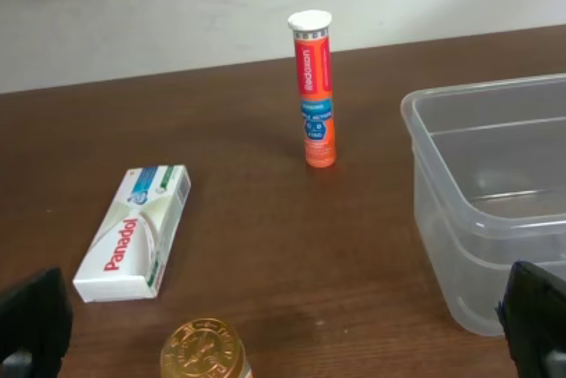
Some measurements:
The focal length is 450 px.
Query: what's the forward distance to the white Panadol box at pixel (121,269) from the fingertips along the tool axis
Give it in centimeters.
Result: 15.3
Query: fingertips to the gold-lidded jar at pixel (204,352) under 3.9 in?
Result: no
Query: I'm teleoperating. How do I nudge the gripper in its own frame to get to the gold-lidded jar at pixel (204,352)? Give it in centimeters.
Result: left by 4.0 / down by 11.4 / forward by 7.2
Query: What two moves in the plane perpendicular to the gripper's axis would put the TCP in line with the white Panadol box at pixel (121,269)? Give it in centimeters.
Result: left by 11.1 / down by 14.0
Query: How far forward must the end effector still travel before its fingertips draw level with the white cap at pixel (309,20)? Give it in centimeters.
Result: 27.2
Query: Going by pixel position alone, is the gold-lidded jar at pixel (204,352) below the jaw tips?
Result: yes
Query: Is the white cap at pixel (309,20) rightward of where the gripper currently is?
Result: yes
